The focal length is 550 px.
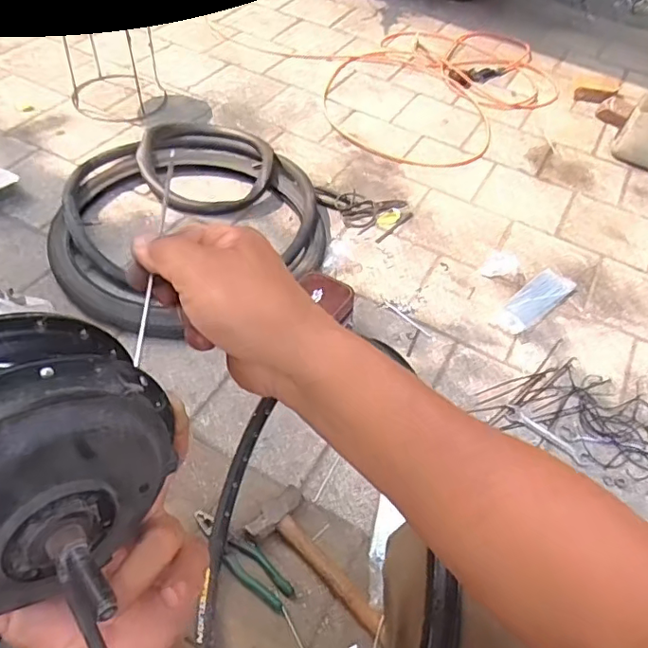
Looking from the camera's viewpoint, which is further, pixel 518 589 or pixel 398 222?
pixel 398 222

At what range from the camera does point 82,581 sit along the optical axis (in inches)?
9.63

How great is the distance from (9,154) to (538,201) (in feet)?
4.583

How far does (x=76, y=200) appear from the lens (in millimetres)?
1290

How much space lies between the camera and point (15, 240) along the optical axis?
4.117ft

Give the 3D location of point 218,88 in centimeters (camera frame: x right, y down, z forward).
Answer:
(-33.0, -73.5, 173.2)

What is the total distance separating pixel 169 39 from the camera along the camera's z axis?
6.134 ft

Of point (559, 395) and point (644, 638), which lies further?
point (559, 395)

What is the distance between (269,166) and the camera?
56.47 inches

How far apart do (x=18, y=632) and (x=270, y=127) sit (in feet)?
4.974

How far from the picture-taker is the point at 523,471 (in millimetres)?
291

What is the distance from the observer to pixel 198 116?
161.6 cm

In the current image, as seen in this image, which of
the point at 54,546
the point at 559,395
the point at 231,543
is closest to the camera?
the point at 54,546

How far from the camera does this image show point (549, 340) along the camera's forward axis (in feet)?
4.034

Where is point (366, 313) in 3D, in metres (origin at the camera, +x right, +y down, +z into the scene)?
(0.094, -0.024, 1.238)

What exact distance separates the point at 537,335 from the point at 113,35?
1.510 metres

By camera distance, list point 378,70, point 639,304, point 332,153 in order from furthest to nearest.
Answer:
point 378,70
point 332,153
point 639,304

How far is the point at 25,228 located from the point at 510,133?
1378 millimetres

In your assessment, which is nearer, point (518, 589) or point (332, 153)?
point (518, 589)

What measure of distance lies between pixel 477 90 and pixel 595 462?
127.5 centimetres

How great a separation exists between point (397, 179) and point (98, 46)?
100.4cm

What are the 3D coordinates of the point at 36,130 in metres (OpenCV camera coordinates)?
(-0.781, -0.526, 1.506)

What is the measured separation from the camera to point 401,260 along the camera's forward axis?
1.361 meters
